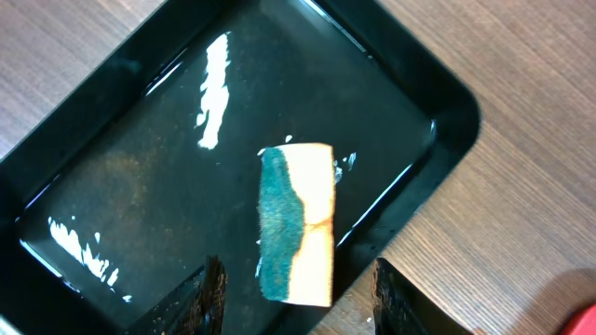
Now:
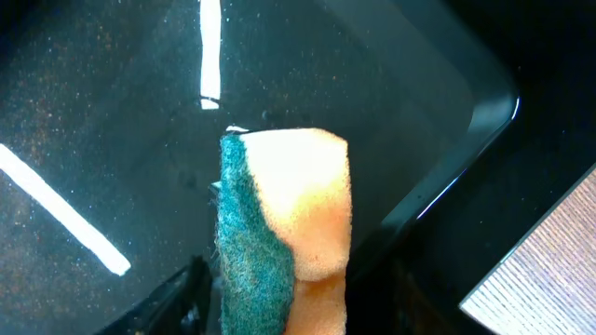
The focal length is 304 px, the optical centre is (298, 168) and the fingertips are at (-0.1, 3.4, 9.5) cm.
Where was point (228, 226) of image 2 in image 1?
[267, 195]
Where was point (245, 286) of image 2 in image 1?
[276, 229]
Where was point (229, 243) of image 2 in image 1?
[267, 205]
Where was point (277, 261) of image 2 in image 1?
[296, 210]
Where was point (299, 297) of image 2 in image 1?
[307, 232]
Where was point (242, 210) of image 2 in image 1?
[278, 183]
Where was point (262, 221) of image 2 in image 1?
[290, 185]
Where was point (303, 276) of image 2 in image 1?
[309, 221]
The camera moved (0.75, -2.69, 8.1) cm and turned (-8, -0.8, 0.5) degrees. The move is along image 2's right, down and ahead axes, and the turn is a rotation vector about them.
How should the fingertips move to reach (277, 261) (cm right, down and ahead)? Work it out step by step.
Match in image 1: (296, 210)
Lens distortion: small
With the camera's turn undone = (296, 210) rotated by (8, 0.8, -0.5) degrees = (300, 167)
Shift in y = 167 − 261 = -94 px
Pixels from centre = 167 − 168 = -1 px
Depth = (focal length × move down − pixels from centre × move ahead) ÷ shift = (304 × (-2.69) − (-1) × 8.1) ÷ (-94) = (-817.76 − (-8.1)) ÷ (-94) = -809.66 ÷ (-94) = 8.6 cm
Right of the camera = (x − centre x) × depth ÷ focal length = (277 − 298) × 8.6 ÷ 304 = -0.6 cm
Down from the camera = (y − centre y) × depth ÷ focal length = (261 − 168) × 8.6 ÷ 304 = 2.6 cm
Offset = (right, down, depth) − fingertips = (-0.6, 2.6, 8.6) − (-0.1, 3.4, 9.5) = (-0.5, -0.8, -0.9) cm
Between the fingers? maybe
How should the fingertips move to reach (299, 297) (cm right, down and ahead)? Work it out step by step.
Match in image 1: (307, 232)
Lens distortion: small
With the camera's turn undone = (307, 232) rotated by (8, 0.8, -0.5) degrees = (311, 189)
Shift in y = 189 − 297 = -108 px
Pixels from centre = 189 − 168 = 21 px
Depth = (focal length × move down − pixels from centre × move ahead) ÷ shift = (304 × (-2.69) − 21 × 8.1) ÷ (-108) = (-817.76 − 170.1) ÷ (-108) = -987.86 ÷ (-108) = 9.1 cm
Right of the camera = (x − centre x) × depth ÷ focal length = (299 − 298) × 9.1 ÷ 304 = 0.0 cm
Down from the camera = (y − centre y) × depth ÷ focal length = (297 − 168) × 9.1 ÷ 304 = 3.9 cm
Offset = (right, down, depth) − fingertips = (0.0, 3.9, 9.1) − (-0.1, 3.4, 9.5) = (0.1, 0.5, -0.4) cm
Between the fingers? yes
